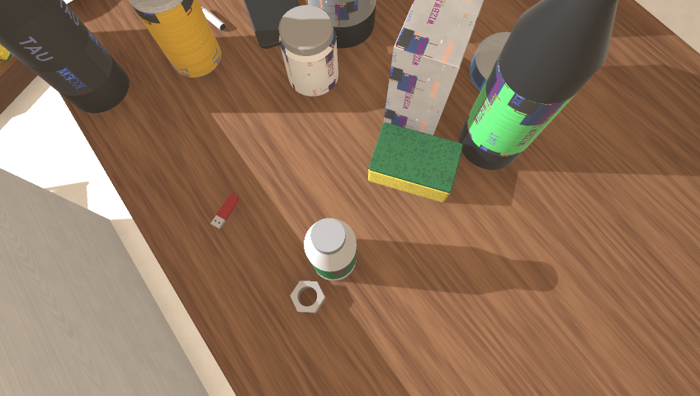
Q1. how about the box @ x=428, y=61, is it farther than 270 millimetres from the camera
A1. Yes.

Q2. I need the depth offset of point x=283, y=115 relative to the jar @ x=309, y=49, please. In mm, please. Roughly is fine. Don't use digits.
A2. Eighty millimetres.

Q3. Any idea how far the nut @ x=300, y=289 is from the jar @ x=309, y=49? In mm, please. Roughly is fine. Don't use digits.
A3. Two hundred fifty-nine millimetres.

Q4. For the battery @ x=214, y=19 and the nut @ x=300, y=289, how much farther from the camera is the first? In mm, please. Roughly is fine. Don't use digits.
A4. One hundred twenty-two millimetres.

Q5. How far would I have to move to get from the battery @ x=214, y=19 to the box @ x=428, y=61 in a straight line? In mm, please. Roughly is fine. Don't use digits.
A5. Three hundred forty-three millimetres.

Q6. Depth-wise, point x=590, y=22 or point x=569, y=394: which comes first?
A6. Point x=590, y=22.

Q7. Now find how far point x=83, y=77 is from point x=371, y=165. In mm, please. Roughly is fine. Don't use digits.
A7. Three hundred forty-five millimetres.

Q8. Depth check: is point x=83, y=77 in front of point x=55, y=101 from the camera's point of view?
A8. Yes.

